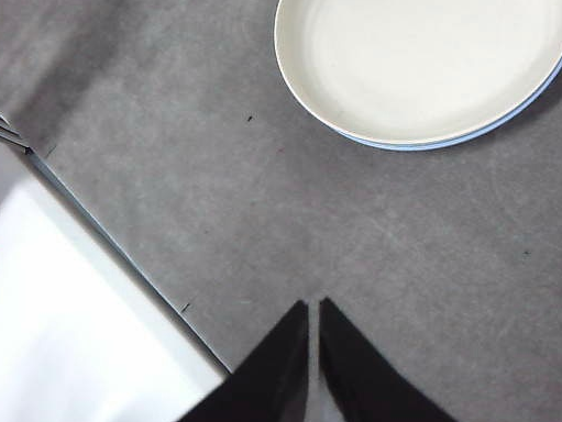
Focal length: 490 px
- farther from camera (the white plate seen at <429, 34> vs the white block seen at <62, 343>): the white block
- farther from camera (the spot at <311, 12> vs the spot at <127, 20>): the spot at <127, 20>
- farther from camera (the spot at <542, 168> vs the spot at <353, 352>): the spot at <542, 168>
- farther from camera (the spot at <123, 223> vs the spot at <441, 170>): the spot at <123, 223>
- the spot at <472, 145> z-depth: 327 mm
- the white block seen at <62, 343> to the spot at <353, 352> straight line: 379 mm
